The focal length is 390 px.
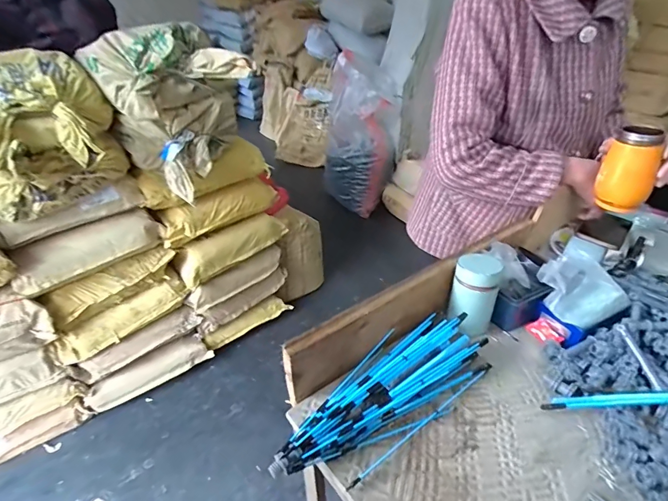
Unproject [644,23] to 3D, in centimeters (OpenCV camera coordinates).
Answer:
(166.7, -122.0, 209.2)

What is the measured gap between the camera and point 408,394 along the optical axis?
494mm

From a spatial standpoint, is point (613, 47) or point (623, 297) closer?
point (623, 297)

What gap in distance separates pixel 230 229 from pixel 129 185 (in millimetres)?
354

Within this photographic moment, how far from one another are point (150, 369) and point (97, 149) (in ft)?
2.496

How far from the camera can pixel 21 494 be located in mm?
1089

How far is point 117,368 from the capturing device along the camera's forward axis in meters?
1.288

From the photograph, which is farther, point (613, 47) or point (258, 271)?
point (258, 271)

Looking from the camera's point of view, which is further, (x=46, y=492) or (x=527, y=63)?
(x=46, y=492)

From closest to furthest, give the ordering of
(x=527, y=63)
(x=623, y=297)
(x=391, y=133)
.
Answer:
1. (x=623, y=297)
2. (x=527, y=63)
3. (x=391, y=133)

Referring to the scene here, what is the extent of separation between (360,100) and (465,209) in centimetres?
158.2

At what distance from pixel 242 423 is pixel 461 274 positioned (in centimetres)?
102.6

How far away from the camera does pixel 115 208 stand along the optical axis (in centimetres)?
116.2

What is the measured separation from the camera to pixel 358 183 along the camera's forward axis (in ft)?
7.866

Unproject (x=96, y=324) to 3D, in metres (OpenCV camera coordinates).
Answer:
(-0.734, 0.229, 1.203)

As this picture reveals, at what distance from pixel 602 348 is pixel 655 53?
2.423m

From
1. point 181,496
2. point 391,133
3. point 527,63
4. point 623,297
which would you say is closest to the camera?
point 623,297

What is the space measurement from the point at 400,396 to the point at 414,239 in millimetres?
436

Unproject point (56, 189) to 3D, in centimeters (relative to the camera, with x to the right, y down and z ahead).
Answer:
(-71.2, -15.6, 99.8)

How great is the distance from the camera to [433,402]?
19.82 inches

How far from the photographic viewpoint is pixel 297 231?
1.641 meters

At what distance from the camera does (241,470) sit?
1.167 metres

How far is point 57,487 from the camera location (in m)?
1.103
